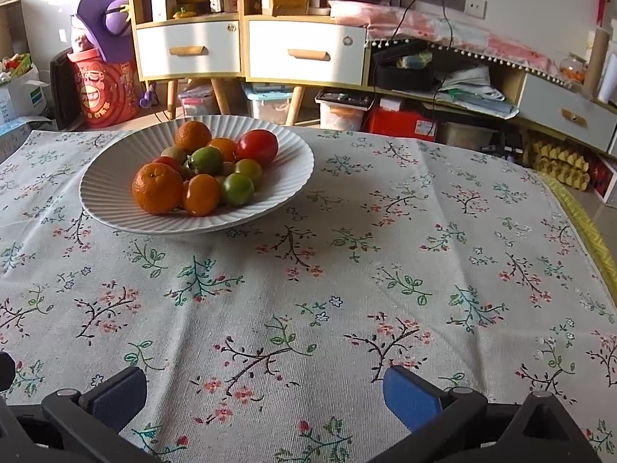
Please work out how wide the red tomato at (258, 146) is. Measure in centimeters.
4 centimeters
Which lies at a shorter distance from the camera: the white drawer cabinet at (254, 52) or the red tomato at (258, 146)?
The red tomato
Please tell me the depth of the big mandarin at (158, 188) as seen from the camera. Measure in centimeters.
26 centimeters
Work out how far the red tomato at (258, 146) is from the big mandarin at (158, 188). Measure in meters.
0.10 meters
